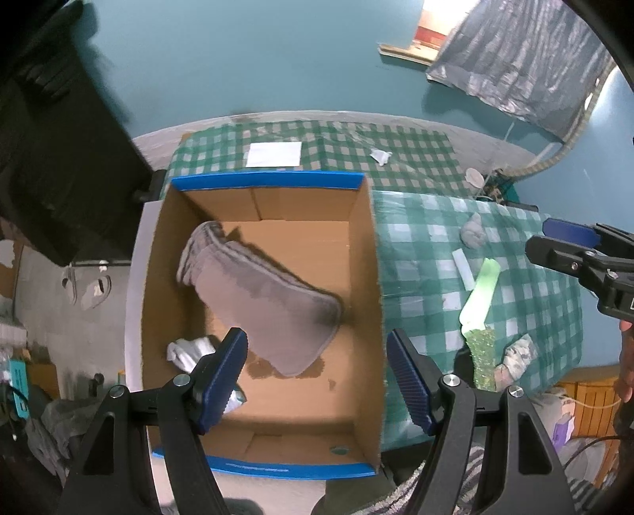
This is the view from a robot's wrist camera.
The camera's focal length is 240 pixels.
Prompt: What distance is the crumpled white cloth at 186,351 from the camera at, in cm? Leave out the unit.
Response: 23.4

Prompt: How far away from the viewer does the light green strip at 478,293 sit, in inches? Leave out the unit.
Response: 12.3

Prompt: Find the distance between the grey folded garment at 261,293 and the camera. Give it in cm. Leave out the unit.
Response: 25.9

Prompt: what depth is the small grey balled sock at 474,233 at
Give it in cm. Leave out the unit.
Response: 32.2

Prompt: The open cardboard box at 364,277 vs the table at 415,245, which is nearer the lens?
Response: open cardboard box

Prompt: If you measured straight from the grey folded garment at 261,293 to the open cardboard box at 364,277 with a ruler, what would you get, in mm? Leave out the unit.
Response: 112

